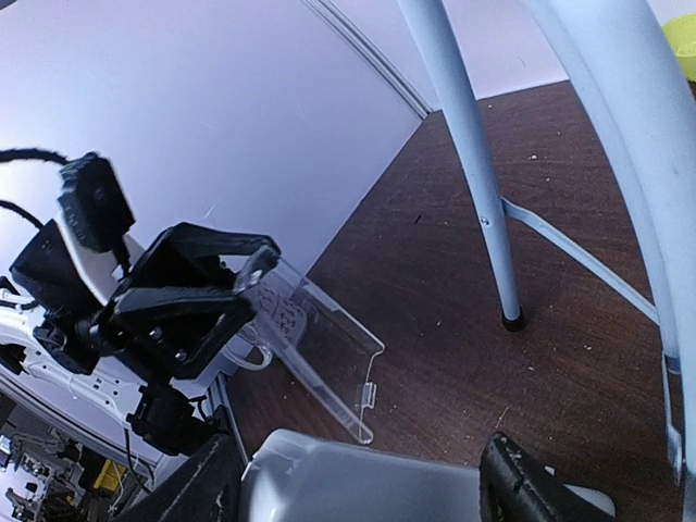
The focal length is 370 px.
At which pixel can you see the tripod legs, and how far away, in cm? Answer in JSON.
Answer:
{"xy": [468, 163], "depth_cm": 14.4}

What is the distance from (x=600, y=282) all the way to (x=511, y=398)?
117mm

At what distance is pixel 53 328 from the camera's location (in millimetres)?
254

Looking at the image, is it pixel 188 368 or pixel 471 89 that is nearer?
pixel 471 89

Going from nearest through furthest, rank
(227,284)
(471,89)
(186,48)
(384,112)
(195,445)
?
(471,89) < (227,284) < (195,445) < (186,48) < (384,112)

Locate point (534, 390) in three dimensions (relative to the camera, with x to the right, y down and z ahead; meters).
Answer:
(0.135, 0.099, 0.242)

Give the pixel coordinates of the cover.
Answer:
(315, 348)

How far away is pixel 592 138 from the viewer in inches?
13.59

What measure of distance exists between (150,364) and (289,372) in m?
0.338

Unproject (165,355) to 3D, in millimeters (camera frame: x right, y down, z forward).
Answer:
(-106, 54, 185)

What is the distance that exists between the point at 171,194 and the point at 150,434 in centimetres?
40.5

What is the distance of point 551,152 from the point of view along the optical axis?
1.268 ft

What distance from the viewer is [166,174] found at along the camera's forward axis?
591 mm

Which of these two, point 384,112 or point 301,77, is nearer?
point 301,77

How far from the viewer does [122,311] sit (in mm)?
168

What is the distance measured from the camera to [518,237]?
352 mm

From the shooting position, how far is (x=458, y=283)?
0.379 metres

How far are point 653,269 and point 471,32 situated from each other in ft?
1.868

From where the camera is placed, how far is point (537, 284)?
0.300 m
